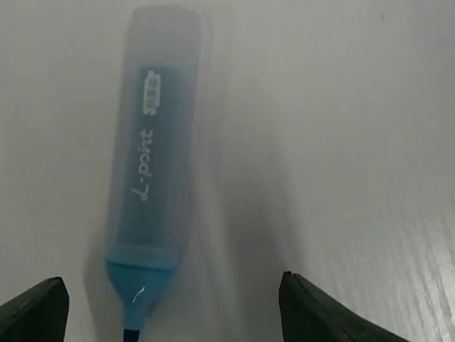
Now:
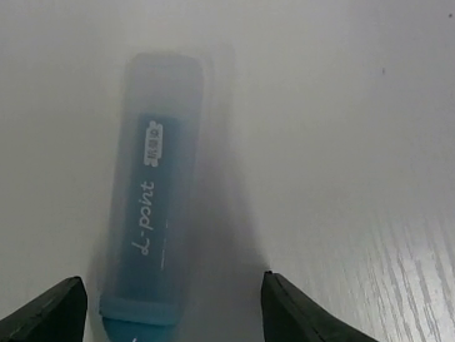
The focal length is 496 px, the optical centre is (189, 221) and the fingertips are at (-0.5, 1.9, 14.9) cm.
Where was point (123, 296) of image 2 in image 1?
[123, 241]
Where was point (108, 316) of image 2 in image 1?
[110, 260]
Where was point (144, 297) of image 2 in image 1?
[145, 242]
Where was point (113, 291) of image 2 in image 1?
[114, 238]
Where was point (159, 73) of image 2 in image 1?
[158, 25]
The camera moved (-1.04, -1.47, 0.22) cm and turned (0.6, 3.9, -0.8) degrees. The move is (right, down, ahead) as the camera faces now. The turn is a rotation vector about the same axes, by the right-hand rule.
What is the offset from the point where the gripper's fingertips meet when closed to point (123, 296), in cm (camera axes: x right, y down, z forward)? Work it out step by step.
In image 1: (123, 241)
Lens distortion: small
With the camera's turn undone = (123, 241) rotated by (-0.6, -3.9, 0.8) degrees = (88, 245)
Disparity in y = 245 - 296 = -51 px
Pixels from centre = 245 - 221 = 24 px
Depth = (focal length * move down - pixels from centre * move ahead) / disparity = (496 * (-1.47) - 24 * 0.22) / (-51) = (-729.12 - 5.28) / (-51) = -734.4 / (-51) = 14.4 cm
Right of the camera = (x - centre x) * depth / focal length = (123 - 189) * 14.4 / 496 = -1.9 cm
Down from the camera = (y - centre y) * depth / focal length = (296 - 221) * 14.4 / 496 = 2.2 cm
Offset = (right, down, depth) - fingertips = (-1.9, 2.2, 14.4) - (-0.5, 1.9, 14.9) = (-1.4, 0.3, -0.5) cm
If I closed now, would that point be between the fingertips? yes
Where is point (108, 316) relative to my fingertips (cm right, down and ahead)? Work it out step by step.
In image 1: (110, 260)
Lens distortion: small
With the camera's turn undone = (110, 260) rotated by (-0.6, -3.9, 0.8) degrees = (74, 264)
Disparity in y = 264 - 316 = -52 px
Pixels from centre = 264 - 221 = 43 px
Depth = (focal length * move down - pixels from centre * move ahead) / disparity = (496 * (-1.47) - 43 * 0.22) / (-52) = (-729.12 - 9.46) / (-52) = -738.58 / (-52) = 14.2 cm
Right of the camera = (x - centre x) * depth / focal length = (108 - 189) * 14.2 / 496 = -2.3 cm
Down from the camera = (y - centre y) * depth / focal length = (316 - 221) * 14.2 / 496 = 2.7 cm
Offset = (right, down, depth) - fingertips = (-2.3, 2.7, 14.2) - (-0.5, 1.9, 14.9) = (-1.8, 0.8, -0.7) cm
If I closed now, would that point be between the fingertips? yes
